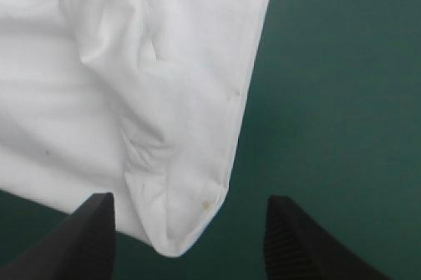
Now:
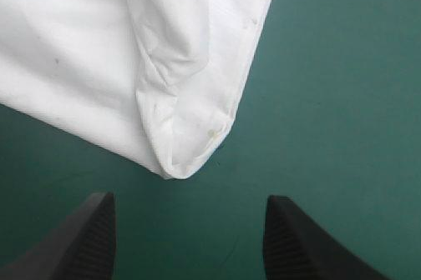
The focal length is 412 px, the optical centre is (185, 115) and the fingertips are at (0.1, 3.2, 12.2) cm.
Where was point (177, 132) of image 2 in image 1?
[172, 205]
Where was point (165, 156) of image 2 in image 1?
[157, 235]
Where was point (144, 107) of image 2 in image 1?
[133, 187]
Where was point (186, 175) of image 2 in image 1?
[179, 253]
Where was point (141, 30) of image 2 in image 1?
[119, 119]
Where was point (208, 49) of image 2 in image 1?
[190, 126]
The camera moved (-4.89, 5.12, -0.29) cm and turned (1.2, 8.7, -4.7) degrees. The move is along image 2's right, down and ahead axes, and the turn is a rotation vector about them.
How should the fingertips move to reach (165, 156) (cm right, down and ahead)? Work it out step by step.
Same point in image 1: (157, 235)
Lens distortion: small
Without the rotation = (157, 235) rotated by (-1.2, -8.7, 4.7) degrees = (82, 242)
Shift in y = 242 - 156 = 86 px
Pixels from centre = 242 - 115 = 127 px
Depth = (focal length × move down - pixels from centre × move ahead) / shift = (412 × 5.12 - 127 × (-0.29)) / 86 = (2109.44 - (-36.83)) / 86 = 2146.27 / 86 = 25.0 cm
Right of the camera = (x - centre x) × depth / focal length = (165 - 185) × 25.0 / 412 = -1.2 cm
Down from the camera = (y - centre y) × depth / focal length = (156 - 115) × 25.0 / 412 = 2.5 cm
Offset = (right, down, depth) - fingertips = (-1.2, 2.5, 25.0) - (0.1, 3.2, 12.2) = (-1.3, -0.7, 12.8) cm
If I closed now, would that point be between the fingertips? no
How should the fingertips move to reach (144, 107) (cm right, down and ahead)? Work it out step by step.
Same point in image 1: (133, 187)
Lens distortion: small
Without the rotation = (133, 187) rotated by (-1.2, -8.7, 4.7) degrees = (61, 191)
Shift in y = 191 - 107 = 84 px
Pixels from centre = 191 - 115 = 76 px
Depth = (focal length × move down - pixels from centre × move ahead) / shift = (412 × 5.12 - 76 × (-0.29)) / 84 = (2109.44 - (-22.04)) / 84 = 2131.48 / 84 = 25.4 cm
Right of the camera = (x - centre x) × depth / focal length = (144 - 185) × 25.4 / 412 = -2.5 cm
Down from the camera = (y - centre y) × depth / focal length = (107 - 115) × 25.4 / 412 = -0.5 cm
Offset = (right, down, depth) - fingertips = (-2.5, -0.5, 25.4) - (0.1, 3.2, 12.2) = (-2.6, -3.7, 13.2) cm
If I closed now, would that point be between the fingertips? no
